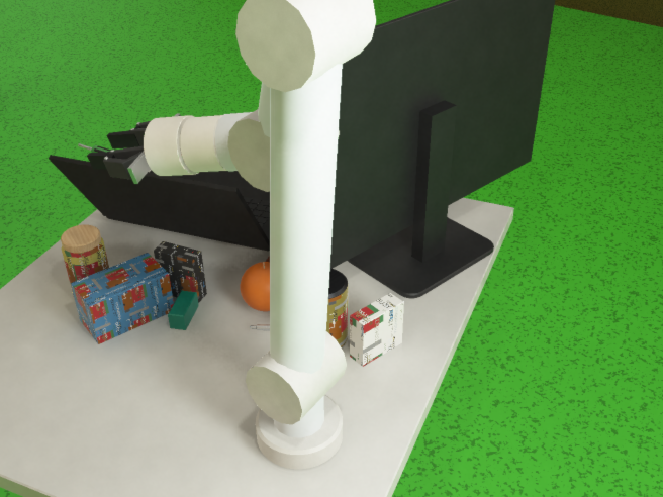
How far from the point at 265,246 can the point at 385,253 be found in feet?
0.69

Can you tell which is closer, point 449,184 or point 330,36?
point 330,36

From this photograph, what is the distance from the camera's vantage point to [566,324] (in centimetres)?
224.6

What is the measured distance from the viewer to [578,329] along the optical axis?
2228mm

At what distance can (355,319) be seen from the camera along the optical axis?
1.12 metres

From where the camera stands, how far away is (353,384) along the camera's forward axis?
3.684 ft

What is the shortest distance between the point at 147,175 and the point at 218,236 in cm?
20.7

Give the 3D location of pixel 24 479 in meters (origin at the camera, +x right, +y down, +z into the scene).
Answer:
(-0.387, 0.291, 0.992)

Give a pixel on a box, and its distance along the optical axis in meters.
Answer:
(182, 268), 1.241 meters

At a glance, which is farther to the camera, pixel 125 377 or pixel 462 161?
pixel 462 161

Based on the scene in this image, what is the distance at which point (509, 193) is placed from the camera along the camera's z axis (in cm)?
282.3

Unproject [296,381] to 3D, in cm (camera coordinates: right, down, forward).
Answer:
(-4.1, 15.5, 92.2)

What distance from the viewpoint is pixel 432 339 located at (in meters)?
1.20

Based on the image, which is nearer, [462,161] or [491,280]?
[462,161]

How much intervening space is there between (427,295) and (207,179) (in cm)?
53.7

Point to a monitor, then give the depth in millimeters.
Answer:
(434, 133), 1206 millimeters

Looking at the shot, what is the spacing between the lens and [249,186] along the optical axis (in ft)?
5.08

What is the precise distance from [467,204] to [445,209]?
0.20m

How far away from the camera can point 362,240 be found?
1245mm
